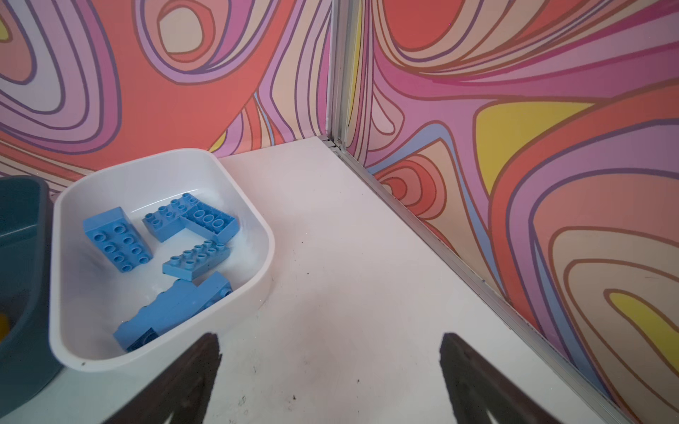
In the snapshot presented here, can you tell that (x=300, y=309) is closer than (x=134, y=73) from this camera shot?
Yes

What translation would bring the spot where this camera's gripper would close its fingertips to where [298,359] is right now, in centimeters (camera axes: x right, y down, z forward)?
(-2.3, 7.5, 12.0)

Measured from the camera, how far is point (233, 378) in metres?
0.203

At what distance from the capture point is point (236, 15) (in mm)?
369

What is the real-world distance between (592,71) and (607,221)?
0.119 m

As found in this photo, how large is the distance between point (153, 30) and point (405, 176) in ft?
1.418

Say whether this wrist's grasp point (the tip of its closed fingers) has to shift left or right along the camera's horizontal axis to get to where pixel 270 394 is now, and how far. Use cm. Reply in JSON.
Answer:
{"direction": "left", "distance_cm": 4.4}

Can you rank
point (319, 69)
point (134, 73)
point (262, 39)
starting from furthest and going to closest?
point (319, 69) → point (262, 39) → point (134, 73)

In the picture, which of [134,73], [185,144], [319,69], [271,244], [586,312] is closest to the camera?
[271,244]

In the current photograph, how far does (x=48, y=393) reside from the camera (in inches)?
7.37

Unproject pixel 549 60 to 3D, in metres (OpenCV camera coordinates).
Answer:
(0.198, -0.125, 0.210)

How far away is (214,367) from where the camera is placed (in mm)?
91

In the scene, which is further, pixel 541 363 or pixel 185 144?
pixel 185 144

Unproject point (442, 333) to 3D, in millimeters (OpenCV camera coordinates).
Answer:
(116, 114, 236)

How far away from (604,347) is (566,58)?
262mm

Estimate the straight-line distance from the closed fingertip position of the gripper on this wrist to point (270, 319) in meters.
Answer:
0.162

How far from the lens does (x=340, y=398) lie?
0.644 ft

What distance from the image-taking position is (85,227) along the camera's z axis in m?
0.221

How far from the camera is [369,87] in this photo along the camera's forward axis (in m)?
0.437

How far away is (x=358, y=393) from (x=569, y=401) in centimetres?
17.9

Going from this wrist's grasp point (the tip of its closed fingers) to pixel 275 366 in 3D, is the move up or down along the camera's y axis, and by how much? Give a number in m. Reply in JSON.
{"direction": "down", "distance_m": 0.078}

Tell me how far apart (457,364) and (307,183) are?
33.6cm

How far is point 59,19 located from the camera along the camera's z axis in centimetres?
29.3

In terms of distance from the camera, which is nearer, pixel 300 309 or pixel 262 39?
pixel 300 309

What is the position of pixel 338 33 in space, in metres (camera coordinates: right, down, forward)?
(0.025, -0.306, 0.435)

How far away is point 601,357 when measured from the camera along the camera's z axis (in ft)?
0.791

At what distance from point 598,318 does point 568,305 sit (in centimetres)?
2.2
